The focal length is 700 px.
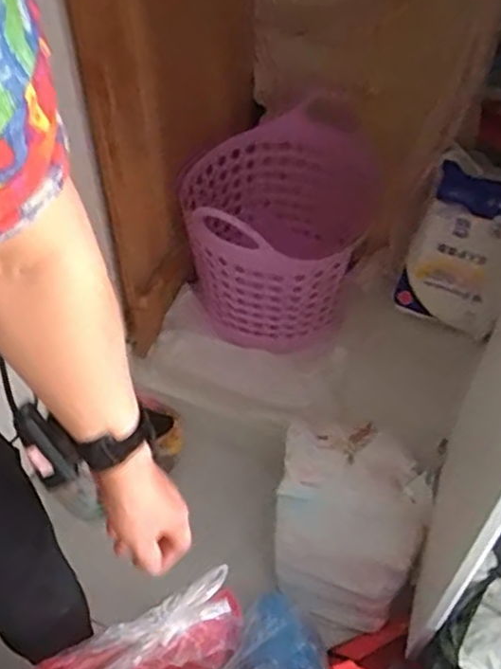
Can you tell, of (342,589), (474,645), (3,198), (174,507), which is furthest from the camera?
(342,589)

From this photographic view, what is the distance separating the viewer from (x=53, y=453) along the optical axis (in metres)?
0.533

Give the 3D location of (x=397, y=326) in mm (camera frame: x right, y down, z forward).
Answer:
(348, -14, 1695)

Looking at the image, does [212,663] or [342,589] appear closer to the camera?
[212,663]

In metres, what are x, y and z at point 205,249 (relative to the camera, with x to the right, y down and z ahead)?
(-0.088, -0.156, 1.346)

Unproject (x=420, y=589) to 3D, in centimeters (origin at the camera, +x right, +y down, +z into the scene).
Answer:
(33.9, 51.1, 135.9)

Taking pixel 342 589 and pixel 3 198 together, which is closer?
pixel 3 198

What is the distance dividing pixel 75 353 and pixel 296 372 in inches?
41.51

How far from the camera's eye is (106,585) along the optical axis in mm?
1302

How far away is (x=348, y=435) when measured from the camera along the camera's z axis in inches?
48.57

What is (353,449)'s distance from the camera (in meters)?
1.223

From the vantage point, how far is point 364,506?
116.6cm

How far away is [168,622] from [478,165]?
3.626ft

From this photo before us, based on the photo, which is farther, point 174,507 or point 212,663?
point 212,663

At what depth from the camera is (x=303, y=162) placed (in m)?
1.633

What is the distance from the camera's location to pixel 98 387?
46.4 centimetres

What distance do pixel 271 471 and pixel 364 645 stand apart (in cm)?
38.3

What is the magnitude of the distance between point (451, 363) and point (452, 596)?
0.828 m

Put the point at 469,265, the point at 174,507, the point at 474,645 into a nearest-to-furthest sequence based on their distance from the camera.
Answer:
the point at 174,507 < the point at 474,645 < the point at 469,265

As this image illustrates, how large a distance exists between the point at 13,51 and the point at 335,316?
1240mm

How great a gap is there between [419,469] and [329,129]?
0.790 metres

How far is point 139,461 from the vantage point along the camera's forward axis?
544mm

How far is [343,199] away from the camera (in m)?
1.640
